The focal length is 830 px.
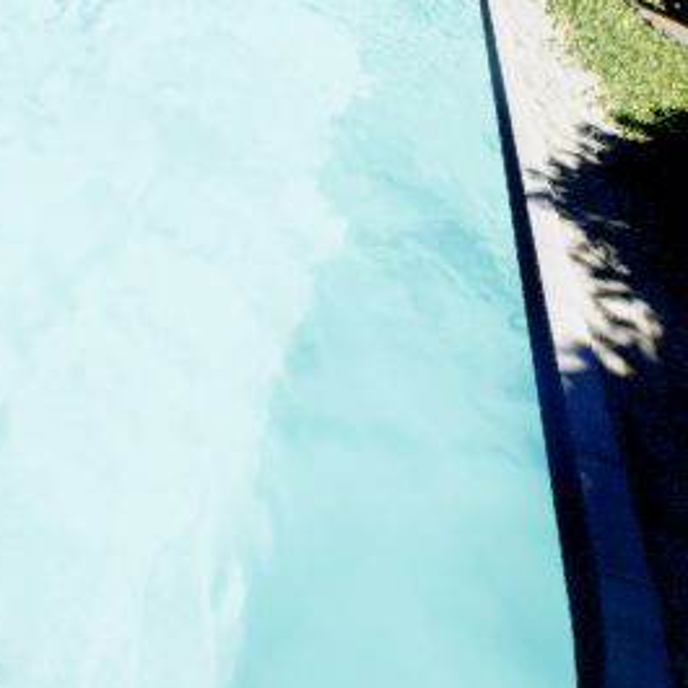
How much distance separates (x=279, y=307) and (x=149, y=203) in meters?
2.13

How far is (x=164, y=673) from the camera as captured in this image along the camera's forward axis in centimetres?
544

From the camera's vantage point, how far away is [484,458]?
21.1ft

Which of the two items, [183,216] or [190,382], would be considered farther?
[183,216]

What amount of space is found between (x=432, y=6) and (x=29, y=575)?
1601 centimetres

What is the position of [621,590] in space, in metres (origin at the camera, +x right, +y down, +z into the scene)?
(1.32, 1.13, 3.98)

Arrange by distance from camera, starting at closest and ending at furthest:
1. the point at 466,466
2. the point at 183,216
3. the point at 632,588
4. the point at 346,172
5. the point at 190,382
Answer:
1. the point at 632,588
2. the point at 466,466
3. the point at 190,382
4. the point at 183,216
5. the point at 346,172

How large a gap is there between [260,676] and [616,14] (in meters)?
19.3

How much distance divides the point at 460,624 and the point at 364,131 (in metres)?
10.5

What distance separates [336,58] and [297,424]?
1261cm

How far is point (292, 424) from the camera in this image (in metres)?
7.56

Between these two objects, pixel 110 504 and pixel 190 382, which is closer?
pixel 110 504

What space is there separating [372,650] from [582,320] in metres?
2.63

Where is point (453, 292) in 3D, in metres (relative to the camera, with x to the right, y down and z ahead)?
(1.27, -0.62, 9.41)

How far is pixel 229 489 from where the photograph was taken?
6.74 meters

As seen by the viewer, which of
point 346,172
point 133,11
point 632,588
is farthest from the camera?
point 133,11

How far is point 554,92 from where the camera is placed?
11064 millimetres

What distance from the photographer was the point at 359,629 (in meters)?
6.09

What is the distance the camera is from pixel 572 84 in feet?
38.9

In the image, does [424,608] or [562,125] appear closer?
[424,608]

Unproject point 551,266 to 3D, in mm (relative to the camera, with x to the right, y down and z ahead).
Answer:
(1673, -632, 6453)

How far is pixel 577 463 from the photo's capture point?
462cm

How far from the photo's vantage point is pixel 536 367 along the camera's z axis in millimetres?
5918
